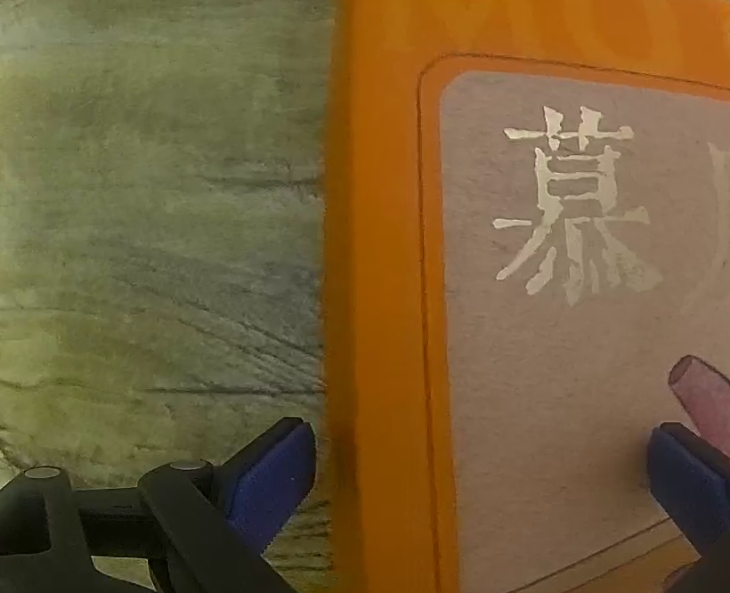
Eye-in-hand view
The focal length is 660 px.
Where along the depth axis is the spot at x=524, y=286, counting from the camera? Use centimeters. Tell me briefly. In this image, the depth of the spot at x=524, y=286 is roughly 14.9 cm.
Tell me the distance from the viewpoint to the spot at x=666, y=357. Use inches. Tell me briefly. From where the picture was taken, the spot at x=666, y=357 is about 6.0 in away.
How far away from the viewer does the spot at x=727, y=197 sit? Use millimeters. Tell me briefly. From where the picture was taken, the spot at x=727, y=197 is about 161 mm away.
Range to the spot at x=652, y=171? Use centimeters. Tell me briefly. Measured from the camera, the spot at x=652, y=171 is 15.8 cm away.
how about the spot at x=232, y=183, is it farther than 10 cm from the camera Yes
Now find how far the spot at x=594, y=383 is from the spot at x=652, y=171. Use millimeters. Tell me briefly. Measured point to point, the spot at x=652, y=171 and the spot at x=594, y=383 are 57 mm apart.
